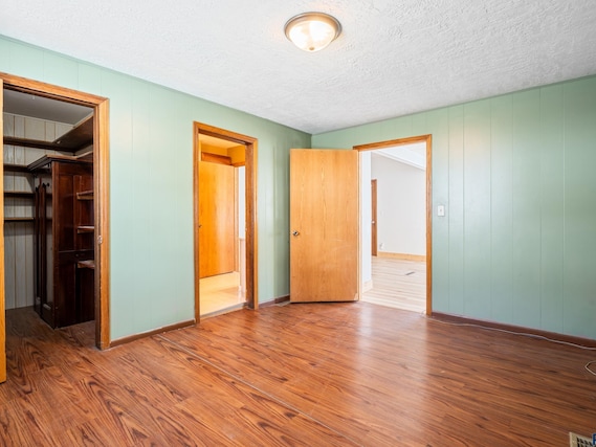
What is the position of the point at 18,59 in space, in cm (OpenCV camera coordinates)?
(-200, -118, 217)

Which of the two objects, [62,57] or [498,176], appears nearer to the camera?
[62,57]

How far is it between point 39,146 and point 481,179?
5349mm

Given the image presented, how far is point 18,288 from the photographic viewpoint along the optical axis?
3.79m

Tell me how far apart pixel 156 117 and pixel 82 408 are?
238 cm

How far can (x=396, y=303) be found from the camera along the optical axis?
4137 millimetres

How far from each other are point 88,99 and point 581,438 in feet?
12.8

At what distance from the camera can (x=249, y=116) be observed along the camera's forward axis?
377 centimetres

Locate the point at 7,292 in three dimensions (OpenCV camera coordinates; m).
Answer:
(-3.55, 0.85, 3.70)

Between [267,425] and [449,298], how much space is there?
8.54ft

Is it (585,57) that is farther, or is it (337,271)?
(337,271)

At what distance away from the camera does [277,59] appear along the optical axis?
2.43 m

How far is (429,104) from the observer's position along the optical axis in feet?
11.1

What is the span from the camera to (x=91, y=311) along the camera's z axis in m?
3.37

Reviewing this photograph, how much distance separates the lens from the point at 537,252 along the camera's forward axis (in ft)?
9.71

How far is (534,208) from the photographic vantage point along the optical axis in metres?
2.96

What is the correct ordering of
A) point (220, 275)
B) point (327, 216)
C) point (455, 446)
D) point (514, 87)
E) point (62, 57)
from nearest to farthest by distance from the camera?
point (455, 446)
point (62, 57)
point (514, 87)
point (327, 216)
point (220, 275)

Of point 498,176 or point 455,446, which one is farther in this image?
point 498,176

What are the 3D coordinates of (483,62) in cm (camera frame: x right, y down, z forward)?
(149, -130, 248)

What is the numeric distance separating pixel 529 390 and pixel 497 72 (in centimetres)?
249

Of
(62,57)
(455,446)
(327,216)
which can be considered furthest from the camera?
(327,216)

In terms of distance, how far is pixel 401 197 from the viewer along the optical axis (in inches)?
326

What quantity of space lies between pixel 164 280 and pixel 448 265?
3044 millimetres
